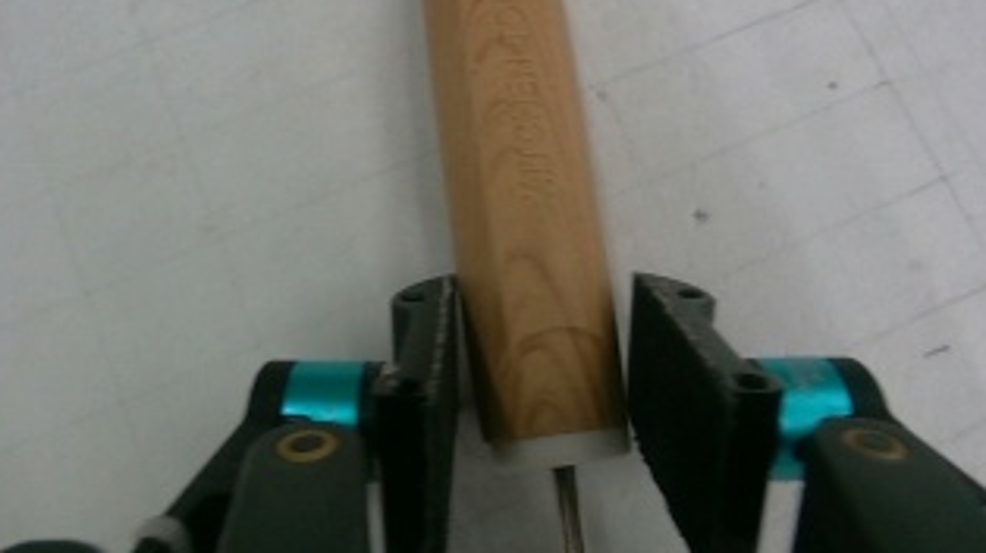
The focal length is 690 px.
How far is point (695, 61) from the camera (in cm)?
12.3
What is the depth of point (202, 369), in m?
0.11
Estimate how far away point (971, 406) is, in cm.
11.3
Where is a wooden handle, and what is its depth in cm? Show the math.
Position in the image: (532, 268)
Edges: (451, 205), (590, 183)
Size in pixels = sqrt((590 - 451)^2 + (205 - 183)^2) = 141 px
True size: about 2.0 cm
Depth = focal length * true size / size in pixels = 690 * 2.0 / 141 = 9.8 cm
